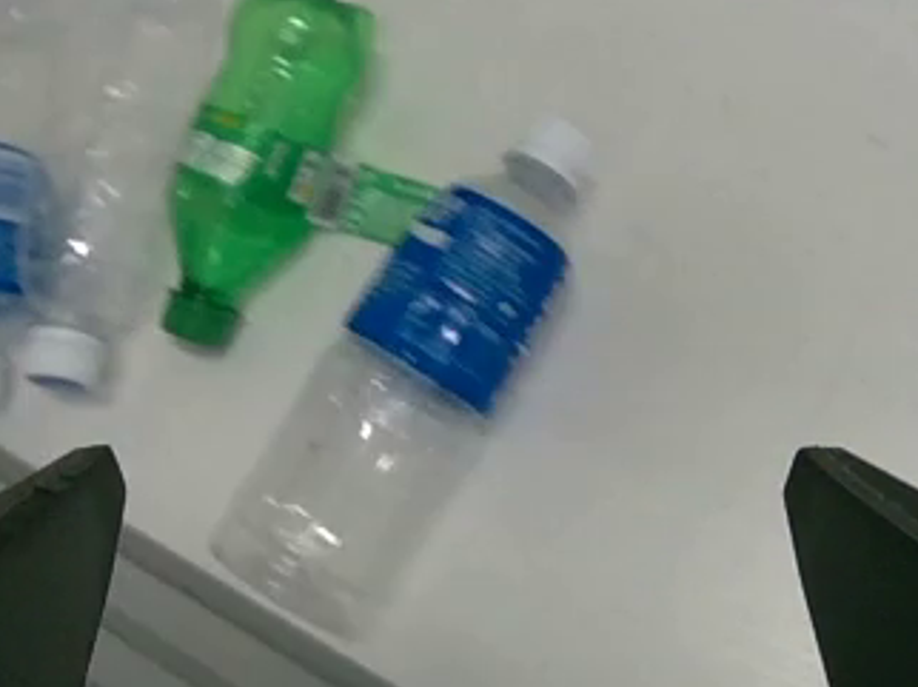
Making a two-panel strip of the white cap at column 66, row 357 and the green bottle at column 283, row 95 arranged as they are in the photo, which panel goes on the right, the white cap at column 66, row 357 or the green bottle at column 283, row 95?
Answer: The green bottle.
Trimming the image upward from its lower edge, which of the white cap at column 66, row 357 or the green bottle at column 283, row 95 is the first to be trimmed off?
Answer: The white cap.
Were this image turned on its side clockwise, would the green bottle at column 283, row 95 be shown above or below the white cap at column 66, row 357?
Answer: Below.
Reading the picture as a north-up map, is the green bottle at column 283, row 95 further south than the white cap at column 66, row 357?
Answer: No.
